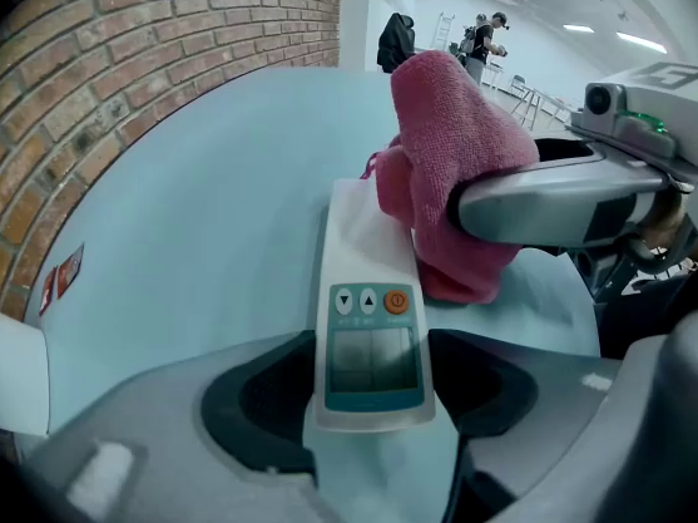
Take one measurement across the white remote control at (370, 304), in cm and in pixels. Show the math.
True span ≈ 5.9 cm
Edge pixels: (316, 308), (422, 301)
Span in pixels = sqrt((422 - 316)^2 + (308 - 301)^2) = 106 px
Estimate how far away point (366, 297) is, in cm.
10.0
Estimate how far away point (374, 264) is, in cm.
10.9
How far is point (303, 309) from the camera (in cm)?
10.6
